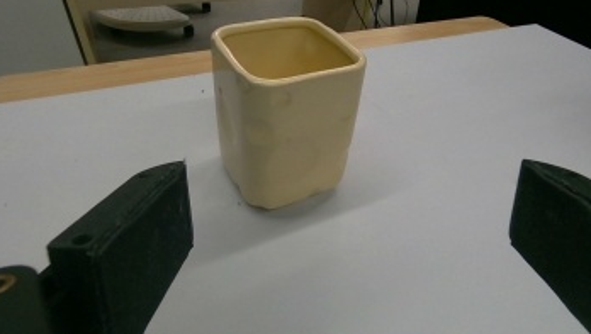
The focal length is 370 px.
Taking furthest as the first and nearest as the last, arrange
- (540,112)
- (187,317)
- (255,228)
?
(540,112) → (255,228) → (187,317)

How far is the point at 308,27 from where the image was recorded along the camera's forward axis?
10.29 inches

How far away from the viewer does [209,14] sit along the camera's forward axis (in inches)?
79.89

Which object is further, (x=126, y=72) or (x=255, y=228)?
(x=126, y=72)

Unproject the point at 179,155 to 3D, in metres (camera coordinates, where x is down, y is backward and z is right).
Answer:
(-0.010, -0.309, -0.096)

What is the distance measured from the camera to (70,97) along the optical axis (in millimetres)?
360

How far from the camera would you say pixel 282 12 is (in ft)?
6.987

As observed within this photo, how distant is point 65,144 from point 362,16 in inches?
63.14

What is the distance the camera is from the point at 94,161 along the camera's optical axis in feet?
0.975

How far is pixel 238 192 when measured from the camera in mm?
282

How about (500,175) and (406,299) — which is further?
(500,175)

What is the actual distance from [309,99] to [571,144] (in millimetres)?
310

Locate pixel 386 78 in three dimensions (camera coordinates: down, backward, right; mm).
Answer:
(-106, -432, 109)

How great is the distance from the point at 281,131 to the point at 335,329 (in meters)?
0.117

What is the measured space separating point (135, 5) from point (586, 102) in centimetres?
133.7

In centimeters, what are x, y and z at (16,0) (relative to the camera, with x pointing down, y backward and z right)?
(-48.7, -108.6, -81.5)

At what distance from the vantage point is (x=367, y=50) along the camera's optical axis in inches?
19.16

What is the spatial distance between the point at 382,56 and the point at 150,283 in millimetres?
456

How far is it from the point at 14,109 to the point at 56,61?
1.095 m

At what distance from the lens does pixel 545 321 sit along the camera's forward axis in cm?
21.8

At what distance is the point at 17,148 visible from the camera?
30.3 cm

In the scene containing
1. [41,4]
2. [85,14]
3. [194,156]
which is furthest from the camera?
[85,14]

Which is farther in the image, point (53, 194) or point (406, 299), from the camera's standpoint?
point (53, 194)
